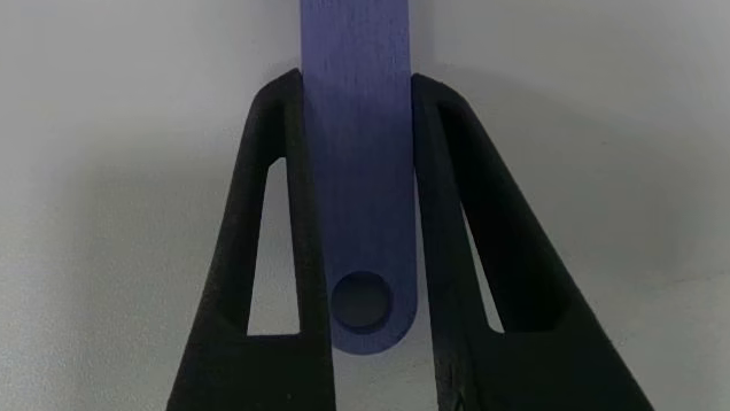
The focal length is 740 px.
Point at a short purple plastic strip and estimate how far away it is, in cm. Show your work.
Pixel: (383, 232)
Opposite edges: (304, 88), (410, 85)
Apparent size = √((410 − 304)² + (88 − 85)²) = 106 px
Physical size ≈ 1.6 cm
Distance from the camera = focal length × physical size ÷ apparent size = 740 × 1.6 ÷ 106 = 11.2 cm
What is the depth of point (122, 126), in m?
0.13
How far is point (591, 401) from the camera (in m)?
0.07
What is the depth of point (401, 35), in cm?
11.4
